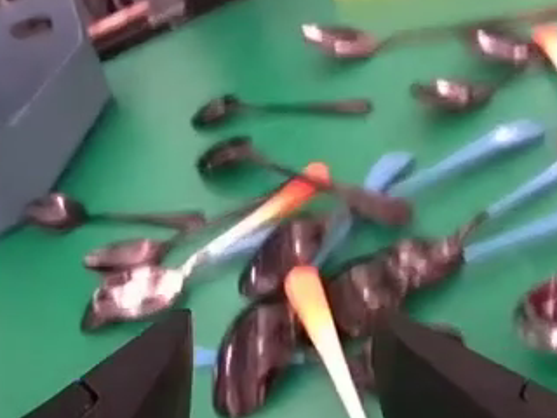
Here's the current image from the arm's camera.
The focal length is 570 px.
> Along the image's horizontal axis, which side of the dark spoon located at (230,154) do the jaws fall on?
Right
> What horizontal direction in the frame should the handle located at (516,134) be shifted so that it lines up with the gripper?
Left
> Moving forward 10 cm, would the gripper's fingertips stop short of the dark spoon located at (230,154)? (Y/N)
Y
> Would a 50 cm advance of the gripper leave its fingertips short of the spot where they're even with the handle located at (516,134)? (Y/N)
N
